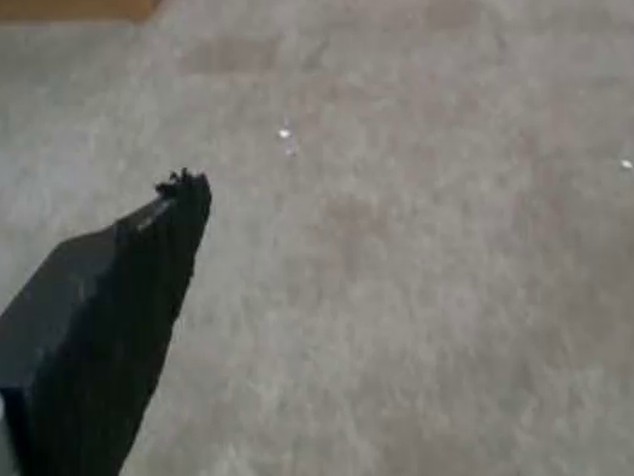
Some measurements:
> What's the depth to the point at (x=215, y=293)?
16.9 in
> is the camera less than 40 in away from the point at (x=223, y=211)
yes
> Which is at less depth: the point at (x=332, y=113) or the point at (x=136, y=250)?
the point at (x=136, y=250)
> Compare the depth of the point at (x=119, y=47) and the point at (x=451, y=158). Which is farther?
the point at (x=119, y=47)
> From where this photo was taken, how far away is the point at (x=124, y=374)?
3.8 in
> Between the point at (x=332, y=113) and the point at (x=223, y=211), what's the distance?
4.5 in
